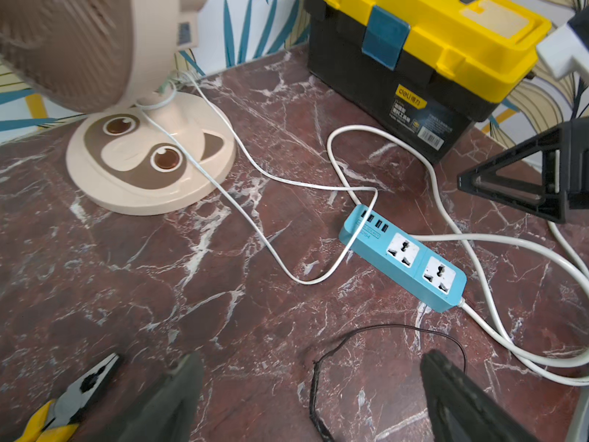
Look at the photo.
Which of the desk fan or the light-blue power strip would a ball rolled straight from the camera at constant speed hit first, if aimed at each in turn?
Answer: The desk fan
If x-coordinates increased from the right edge toward the left edge, would the light-blue power strip have a lower x-coordinate than the desk fan?
Answer: Yes
For a time-of-flight sensor at the lens, would the desk fan or the light-blue power strip return its echo later? Answer the light-blue power strip or the desk fan.
Answer: The light-blue power strip
Nudging the toolbox seen at x=427, y=62 so it sits further from the image's vertical centre line means moving it which way, left or right?
Answer: Right
In a copy of this image mirrored left-to-right, is the light-blue power strip to the right or left of the desk fan?
Answer: Left
